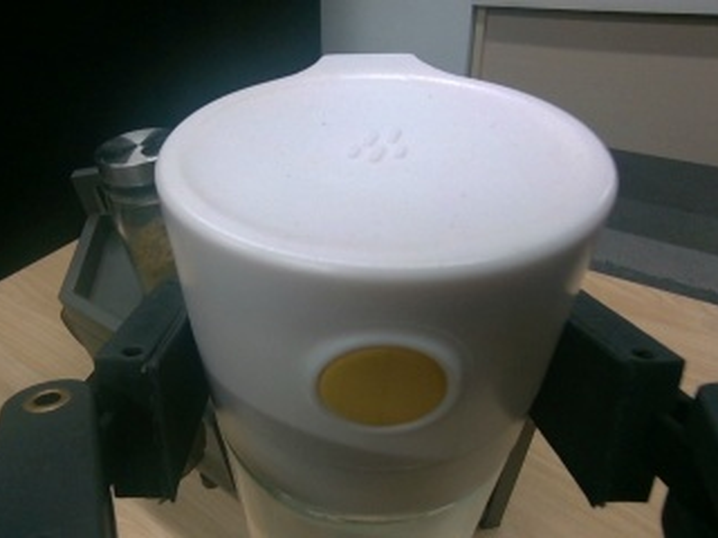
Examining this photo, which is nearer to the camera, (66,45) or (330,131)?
(330,131)

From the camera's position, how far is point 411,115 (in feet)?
0.237

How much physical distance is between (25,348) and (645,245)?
1682mm

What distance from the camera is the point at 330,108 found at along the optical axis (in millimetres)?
73

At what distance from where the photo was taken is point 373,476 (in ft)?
0.227

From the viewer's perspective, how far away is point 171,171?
5.9 cm

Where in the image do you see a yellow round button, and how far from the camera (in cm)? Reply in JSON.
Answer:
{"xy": [380, 384], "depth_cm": 5.7}

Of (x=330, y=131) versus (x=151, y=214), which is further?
(x=151, y=214)

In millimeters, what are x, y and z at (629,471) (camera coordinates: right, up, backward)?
(39, -29, -74)

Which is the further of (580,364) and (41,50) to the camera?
(41,50)

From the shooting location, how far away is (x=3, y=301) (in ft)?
1.634

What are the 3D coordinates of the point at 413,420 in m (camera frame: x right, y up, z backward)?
(0.007, -0.019, -0.062)

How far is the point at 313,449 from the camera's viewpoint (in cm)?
6.7

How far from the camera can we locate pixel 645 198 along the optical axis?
183.3 cm

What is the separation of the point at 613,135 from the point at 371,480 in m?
1.502

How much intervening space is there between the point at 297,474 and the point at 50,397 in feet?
0.119

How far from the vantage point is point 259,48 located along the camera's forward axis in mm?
950

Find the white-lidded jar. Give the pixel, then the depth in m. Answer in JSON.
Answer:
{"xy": [380, 225], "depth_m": 0.053}

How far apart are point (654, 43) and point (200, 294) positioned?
142.4 cm
